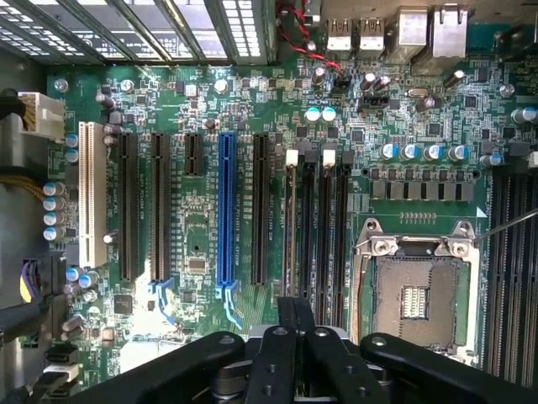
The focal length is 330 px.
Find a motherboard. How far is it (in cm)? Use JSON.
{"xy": [197, 243], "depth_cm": 20.7}
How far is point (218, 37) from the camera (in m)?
0.169
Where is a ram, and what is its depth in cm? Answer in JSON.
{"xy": [291, 227], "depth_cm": 20.2}
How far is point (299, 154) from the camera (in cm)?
19.9
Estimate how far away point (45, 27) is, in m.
0.157
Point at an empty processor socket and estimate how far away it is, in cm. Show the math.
Location: (414, 295)
Opposite edges: (375, 299), (454, 303)
Size in the image = √((454 - 375)² + (303 - 299)²) = 79 px
Real size ≈ 4.8 cm
Distance from the camera = focal length · real size / size in the image = 330 · 4.8 / 79 = 20.1 cm
